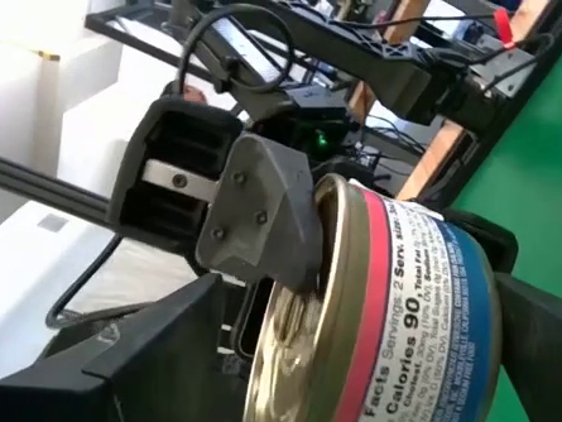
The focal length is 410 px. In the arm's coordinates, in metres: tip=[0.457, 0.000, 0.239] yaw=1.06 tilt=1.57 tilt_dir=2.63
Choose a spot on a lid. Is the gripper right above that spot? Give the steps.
Lid: pixel (302, 310)
Spot straight below the gripper: (362, 295)
Offset right in the image ≈ -0.011 m
Offset up in the image ≈ -0.001 m
Image right, in the arm's axes = (cos(yaw), sin(yaw)) = (cos(1.06), sin(1.06)) = (0.489, 0.872)
Image up, in the arm's axes = (-sin(yaw), cos(yaw)) = (-0.872, 0.489)
Move = offset right * image right + offset up * image up = -0.011 * (0.489, 0.872) + (-0.001) * (-0.872, 0.489) = (-0.005, -0.010) m
New position = tip + move = (0.457, 0.000) + (-0.005, -0.010) = (0.452, -0.010) m
Distance to move = sqrt((-0.005)^2 + (-0.010)^2) = 0.011 m
Lined up (within 0.02 m)? 0.011 < 0.02, so yes
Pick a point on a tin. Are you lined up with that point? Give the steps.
Tin: pixel (414, 330)
Spot straight below the gripper: (362, 295)
Offset right in the image ≈ 0.008 m
Offset up in the image ≈ -0.023 m
Image right, in the arm's axes = (cos(yaw), sin(yaw)) = (cos(1.06), sin(1.06)) = (0.489, 0.872)
Image up, in the arm's axes = (-sin(yaw), cos(yaw)) = (-0.872, 0.489)
Move = offset right * image right + offset up * image up = 0.008 * (0.489, 0.872) + (-0.023) * (-0.872, 0.489) = (0.024, -0.004) m
New position = tip + move = (0.457, 0.000) + (0.024, -0.004) = (0.481, -0.004) m
Distance to move = sqrt(0.024^2 + (-0.004)^2) = 0.024 m
Lined up (within 0.02 m)? 0.024 >= 0.02, so no
